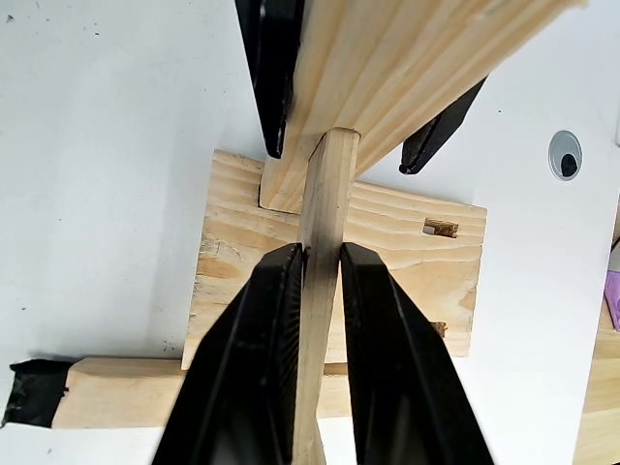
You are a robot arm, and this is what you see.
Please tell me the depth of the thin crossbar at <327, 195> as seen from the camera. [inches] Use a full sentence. From the viewpoint of this photo, the thin crossbar at <327, 195> is 4.0 in away.
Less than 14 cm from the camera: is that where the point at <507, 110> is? No
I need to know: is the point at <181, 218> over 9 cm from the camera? Yes
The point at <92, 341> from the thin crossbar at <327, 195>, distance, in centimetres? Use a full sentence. Measured point to point, the point at <92, 341> and the thin crossbar at <327, 195> are 17.9 cm apart.
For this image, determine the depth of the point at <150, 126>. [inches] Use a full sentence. Relative to the camera, the point at <150, 126> sits at a depth of 7.3 in.
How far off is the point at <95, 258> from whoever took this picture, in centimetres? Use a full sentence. The z-distance from the camera to the point at <95, 258> is 18.0 cm.
